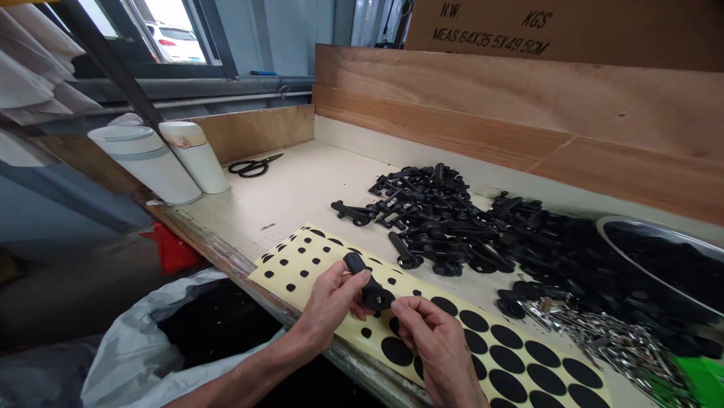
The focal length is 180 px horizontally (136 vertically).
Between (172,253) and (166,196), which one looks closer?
(166,196)

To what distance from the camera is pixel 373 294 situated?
0.749 ft

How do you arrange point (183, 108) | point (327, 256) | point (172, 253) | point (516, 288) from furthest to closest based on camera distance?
point (172, 253) → point (183, 108) → point (516, 288) → point (327, 256)

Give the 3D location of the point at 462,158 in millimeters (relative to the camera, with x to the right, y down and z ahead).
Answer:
(279, -170, 541)

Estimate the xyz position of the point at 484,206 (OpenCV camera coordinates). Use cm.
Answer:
(33.3, 0.8, 53.8)

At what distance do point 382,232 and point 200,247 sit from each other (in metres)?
0.343

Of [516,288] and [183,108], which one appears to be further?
[183,108]

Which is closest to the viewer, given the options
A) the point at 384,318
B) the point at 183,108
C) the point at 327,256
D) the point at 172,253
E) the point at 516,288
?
the point at 384,318

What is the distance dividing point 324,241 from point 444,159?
47.0 cm

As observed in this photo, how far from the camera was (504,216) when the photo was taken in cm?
50.9

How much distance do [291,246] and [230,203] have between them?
0.211 meters

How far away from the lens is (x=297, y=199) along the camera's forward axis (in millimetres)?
429

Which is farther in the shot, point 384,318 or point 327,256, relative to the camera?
point 327,256

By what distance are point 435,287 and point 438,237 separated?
0.108 metres

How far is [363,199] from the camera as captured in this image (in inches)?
18.85

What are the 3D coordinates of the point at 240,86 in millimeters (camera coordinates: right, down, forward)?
(-353, -451, 480)

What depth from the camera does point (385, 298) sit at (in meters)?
0.229

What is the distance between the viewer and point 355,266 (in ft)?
0.836

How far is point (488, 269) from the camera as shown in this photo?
34.3 centimetres

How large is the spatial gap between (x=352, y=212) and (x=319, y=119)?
539mm

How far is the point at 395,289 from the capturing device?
28.8 centimetres

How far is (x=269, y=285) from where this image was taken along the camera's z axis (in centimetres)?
24.9

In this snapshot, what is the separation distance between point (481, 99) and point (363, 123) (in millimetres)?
314
